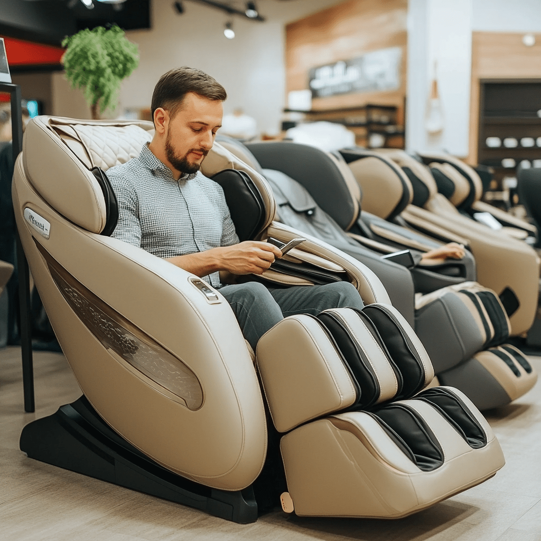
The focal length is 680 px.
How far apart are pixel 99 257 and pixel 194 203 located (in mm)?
372

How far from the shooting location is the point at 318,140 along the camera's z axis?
5422mm

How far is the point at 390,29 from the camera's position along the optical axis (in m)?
8.26

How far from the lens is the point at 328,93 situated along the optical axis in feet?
31.3

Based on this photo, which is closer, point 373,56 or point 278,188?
point 278,188

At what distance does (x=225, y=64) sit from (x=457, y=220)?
7.68m

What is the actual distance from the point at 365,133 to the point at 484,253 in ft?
16.8

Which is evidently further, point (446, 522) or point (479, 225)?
point (479, 225)

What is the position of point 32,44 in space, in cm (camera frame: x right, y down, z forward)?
(-352, -335, 1013)

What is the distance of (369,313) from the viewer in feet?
5.81

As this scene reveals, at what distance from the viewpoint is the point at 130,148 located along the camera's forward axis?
2.19 m

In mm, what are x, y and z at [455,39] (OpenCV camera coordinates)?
(2105, -2629, 7805)

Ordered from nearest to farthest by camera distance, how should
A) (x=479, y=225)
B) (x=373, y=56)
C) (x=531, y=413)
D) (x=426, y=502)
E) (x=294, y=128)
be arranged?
(x=426, y=502), (x=531, y=413), (x=479, y=225), (x=294, y=128), (x=373, y=56)

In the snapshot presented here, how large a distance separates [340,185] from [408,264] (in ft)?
2.34

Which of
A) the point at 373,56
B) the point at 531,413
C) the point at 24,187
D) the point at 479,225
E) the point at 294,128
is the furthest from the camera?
the point at 373,56

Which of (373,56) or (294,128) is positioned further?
(373,56)

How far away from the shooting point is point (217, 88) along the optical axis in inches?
76.1

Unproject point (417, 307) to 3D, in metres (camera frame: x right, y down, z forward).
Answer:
(0.57, 0.14, 2.63)

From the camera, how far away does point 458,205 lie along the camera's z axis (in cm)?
467

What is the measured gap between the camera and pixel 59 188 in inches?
73.1

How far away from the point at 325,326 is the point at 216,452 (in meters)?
0.39

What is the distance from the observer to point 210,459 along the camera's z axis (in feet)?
5.33

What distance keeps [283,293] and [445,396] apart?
58 centimetres
